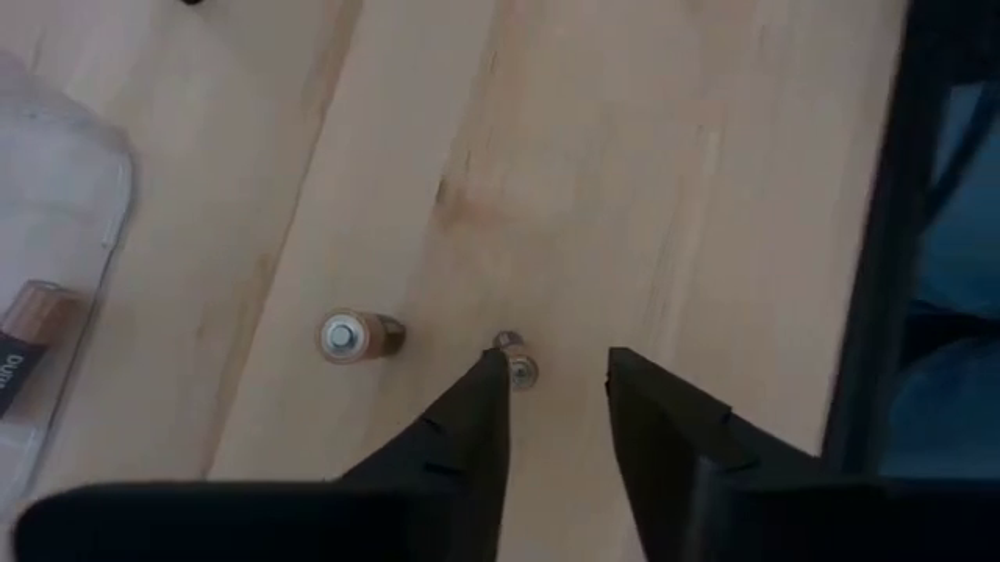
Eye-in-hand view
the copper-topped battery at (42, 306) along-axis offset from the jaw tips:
2 in
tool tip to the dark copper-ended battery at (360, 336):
2 in
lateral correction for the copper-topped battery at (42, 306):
6 in to the left
